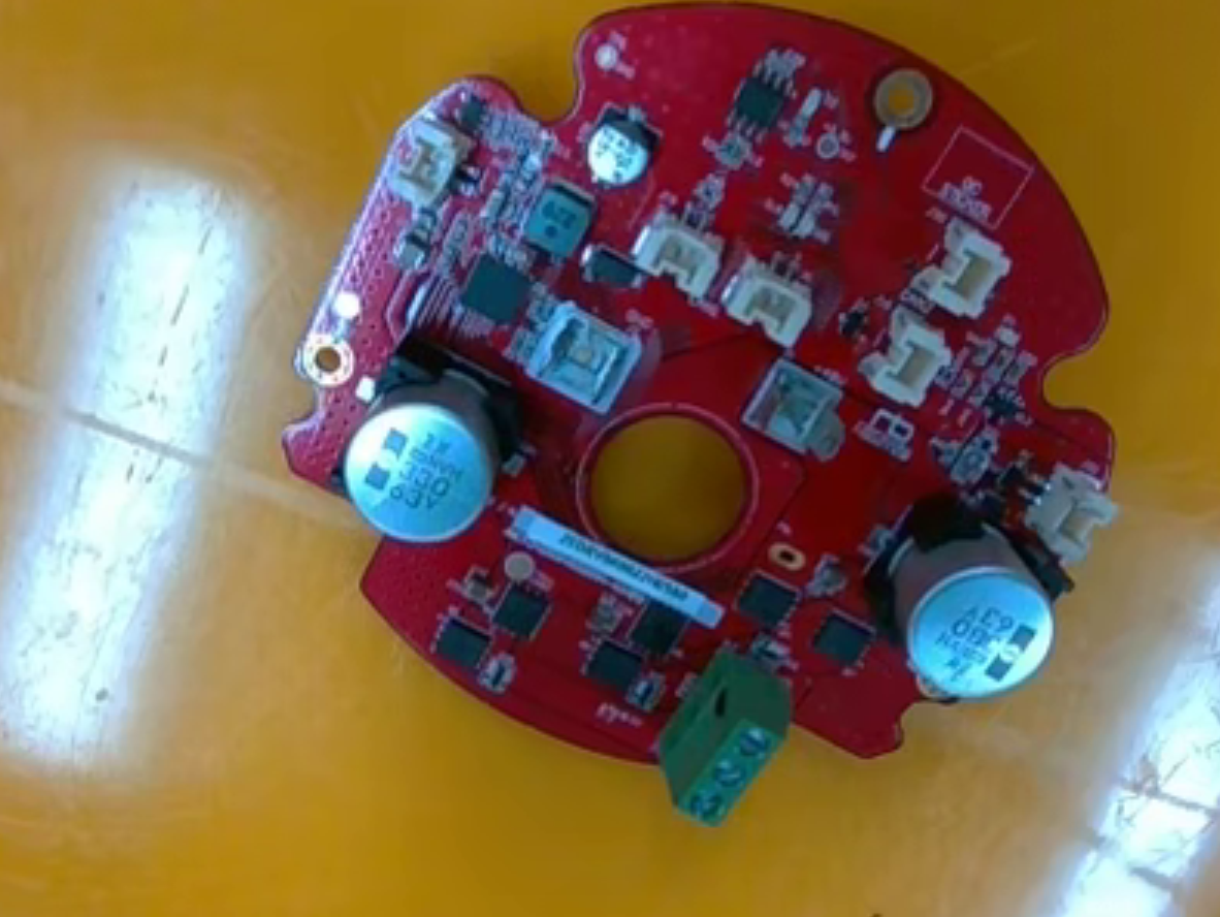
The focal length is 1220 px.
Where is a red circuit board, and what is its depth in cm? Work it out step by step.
Location: (856, 221)
Edges: (455, 677), (943, 72)
Apparent size = sqrt((943 - 455)**2 + (677 - 72)**2) = 777 px
Real size ~ 9.0 cm
Distance = focal length * real size / apparent size = 1220 * 9.0 / 777 = 14.1 cm
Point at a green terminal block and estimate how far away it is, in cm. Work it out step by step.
Location: (732, 717)
Edges: (675, 802), (766, 674)
Apparent size = sqrt((766 - 675)**2 + (802 - 674)**2) = 157 px
Real size ~ 1.9 cm
Distance = focal length * real size / apparent size = 1220 * 1.9 / 157 = 14.8 cm
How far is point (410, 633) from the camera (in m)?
0.153
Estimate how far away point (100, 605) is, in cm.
15.4
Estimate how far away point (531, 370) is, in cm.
13.9
